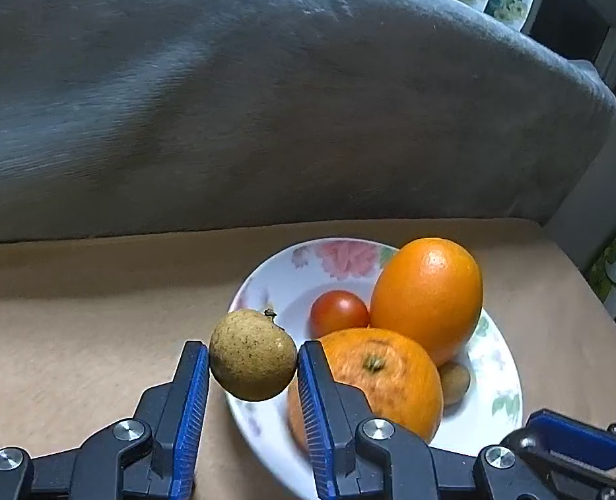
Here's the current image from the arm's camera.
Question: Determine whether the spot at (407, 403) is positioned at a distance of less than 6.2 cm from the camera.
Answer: No

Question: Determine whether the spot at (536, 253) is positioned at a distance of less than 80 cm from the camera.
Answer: Yes

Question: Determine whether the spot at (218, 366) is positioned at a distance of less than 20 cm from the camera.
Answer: Yes

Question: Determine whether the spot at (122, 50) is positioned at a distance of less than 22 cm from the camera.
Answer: Yes

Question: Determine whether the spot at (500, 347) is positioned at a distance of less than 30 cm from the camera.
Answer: Yes

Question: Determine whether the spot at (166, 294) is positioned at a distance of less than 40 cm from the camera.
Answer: Yes

